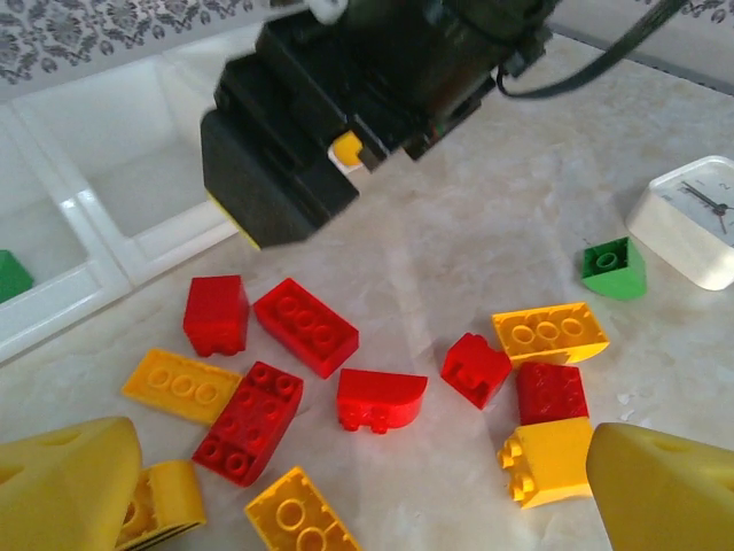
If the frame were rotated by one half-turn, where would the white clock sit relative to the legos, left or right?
left

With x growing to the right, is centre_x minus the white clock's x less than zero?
yes

